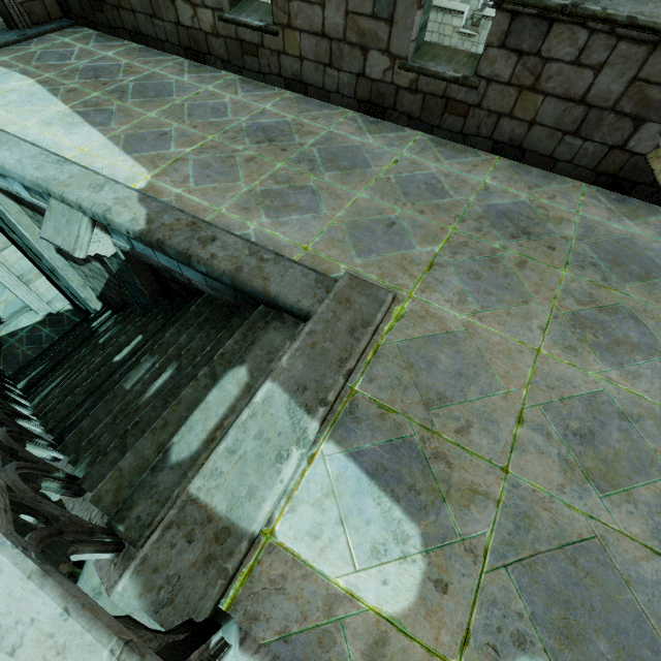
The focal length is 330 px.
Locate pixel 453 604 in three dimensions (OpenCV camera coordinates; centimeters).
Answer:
(75, 167, 202)

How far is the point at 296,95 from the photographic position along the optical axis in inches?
222

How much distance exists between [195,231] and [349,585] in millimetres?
3435

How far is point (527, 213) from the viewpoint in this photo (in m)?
4.16

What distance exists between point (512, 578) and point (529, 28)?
5.43m

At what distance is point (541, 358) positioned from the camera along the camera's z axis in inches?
118

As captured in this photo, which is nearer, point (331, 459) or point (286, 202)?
point (331, 459)

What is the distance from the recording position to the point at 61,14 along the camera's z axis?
22.7ft

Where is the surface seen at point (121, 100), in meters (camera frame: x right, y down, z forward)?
(-3.32, -3.65, 5.25)

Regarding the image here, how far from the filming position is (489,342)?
3074 mm

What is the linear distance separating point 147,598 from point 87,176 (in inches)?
175

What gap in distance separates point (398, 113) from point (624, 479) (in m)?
5.33

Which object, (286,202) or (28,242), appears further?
(28,242)

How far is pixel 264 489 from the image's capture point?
2.22 m

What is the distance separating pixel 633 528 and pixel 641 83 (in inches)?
179

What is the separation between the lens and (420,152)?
4.83 meters

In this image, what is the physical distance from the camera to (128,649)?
3.16 feet

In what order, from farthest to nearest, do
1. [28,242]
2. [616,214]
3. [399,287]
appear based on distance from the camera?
1. [28,242]
2. [616,214]
3. [399,287]

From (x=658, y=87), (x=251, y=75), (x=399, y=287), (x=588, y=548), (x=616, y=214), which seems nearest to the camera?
(x=588, y=548)

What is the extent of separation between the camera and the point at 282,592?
79.2 inches

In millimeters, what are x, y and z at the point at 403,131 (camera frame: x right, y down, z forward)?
(1132, -3090, 5137)

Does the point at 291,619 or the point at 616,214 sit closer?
the point at 291,619

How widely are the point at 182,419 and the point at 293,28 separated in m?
5.78
